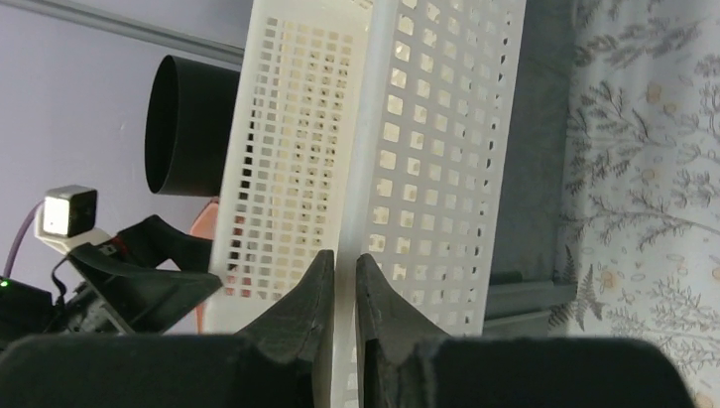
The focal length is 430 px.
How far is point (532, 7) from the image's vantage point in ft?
1.210

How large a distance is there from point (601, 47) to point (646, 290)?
0.220m

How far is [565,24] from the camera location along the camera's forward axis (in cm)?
40.1

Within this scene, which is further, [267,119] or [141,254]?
[141,254]

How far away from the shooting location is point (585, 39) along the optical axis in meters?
0.412

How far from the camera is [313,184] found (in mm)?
346

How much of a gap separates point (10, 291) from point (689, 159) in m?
0.575

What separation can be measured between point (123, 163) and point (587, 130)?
811mm

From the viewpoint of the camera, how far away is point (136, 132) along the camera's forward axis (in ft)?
2.787

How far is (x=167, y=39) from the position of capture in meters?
0.861

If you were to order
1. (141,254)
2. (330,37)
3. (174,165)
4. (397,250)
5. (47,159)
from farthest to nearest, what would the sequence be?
(47,159) > (174,165) > (141,254) > (330,37) > (397,250)

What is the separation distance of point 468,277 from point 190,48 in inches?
34.46

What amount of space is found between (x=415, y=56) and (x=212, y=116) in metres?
0.496

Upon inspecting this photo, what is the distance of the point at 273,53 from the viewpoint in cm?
32.6

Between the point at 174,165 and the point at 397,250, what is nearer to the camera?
the point at 397,250

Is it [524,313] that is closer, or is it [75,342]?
[75,342]

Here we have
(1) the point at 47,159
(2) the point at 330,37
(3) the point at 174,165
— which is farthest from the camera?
(1) the point at 47,159

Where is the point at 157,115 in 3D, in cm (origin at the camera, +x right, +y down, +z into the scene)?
(-35.4, -15.4, 73.5)

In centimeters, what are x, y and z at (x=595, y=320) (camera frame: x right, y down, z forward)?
(21.2, 10.4, 38.8)

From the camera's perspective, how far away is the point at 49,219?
1.234ft

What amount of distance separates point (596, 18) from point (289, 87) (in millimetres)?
297

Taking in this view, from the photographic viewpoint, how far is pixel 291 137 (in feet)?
1.109

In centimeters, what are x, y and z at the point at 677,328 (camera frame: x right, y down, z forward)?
(25.0, 9.8, 34.0)
